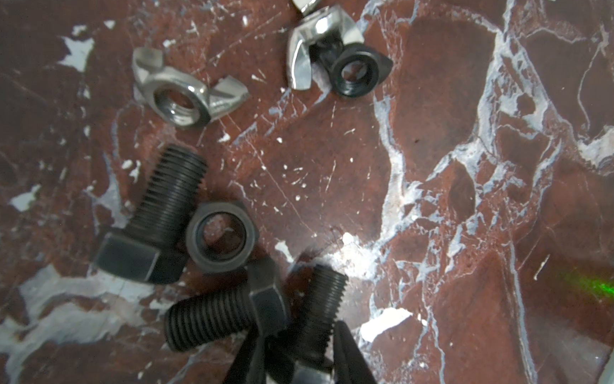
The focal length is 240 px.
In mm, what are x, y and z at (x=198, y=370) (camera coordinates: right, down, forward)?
(-42, 65, 90)

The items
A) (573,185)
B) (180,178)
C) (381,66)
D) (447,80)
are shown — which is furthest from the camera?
(573,185)

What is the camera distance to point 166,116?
0.086m

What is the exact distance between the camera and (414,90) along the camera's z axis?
12.0cm

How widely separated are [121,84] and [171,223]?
0.053 meters

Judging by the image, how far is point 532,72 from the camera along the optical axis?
0.468 feet

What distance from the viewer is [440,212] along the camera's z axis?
123 millimetres

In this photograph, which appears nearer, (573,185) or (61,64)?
(61,64)

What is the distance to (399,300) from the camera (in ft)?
0.377

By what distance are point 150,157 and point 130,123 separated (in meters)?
0.013

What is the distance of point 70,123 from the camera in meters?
0.082

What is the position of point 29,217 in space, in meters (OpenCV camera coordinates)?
(-0.093, 0.008, 0.078)

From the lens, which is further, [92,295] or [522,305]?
[522,305]

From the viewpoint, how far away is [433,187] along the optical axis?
4.80 inches

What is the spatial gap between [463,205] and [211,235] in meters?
0.125

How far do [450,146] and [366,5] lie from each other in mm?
76

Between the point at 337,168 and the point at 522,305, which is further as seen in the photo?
the point at 522,305

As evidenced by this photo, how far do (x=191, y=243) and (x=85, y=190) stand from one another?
0.043 m

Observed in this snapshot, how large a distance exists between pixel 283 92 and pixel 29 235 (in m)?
0.101

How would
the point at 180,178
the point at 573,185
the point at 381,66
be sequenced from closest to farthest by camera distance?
the point at 180,178 → the point at 381,66 → the point at 573,185

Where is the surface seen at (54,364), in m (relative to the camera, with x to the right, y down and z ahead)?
(-0.086, 0.055, 0.079)

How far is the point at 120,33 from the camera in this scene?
0.286 feet

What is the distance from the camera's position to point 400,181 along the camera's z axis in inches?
4.61
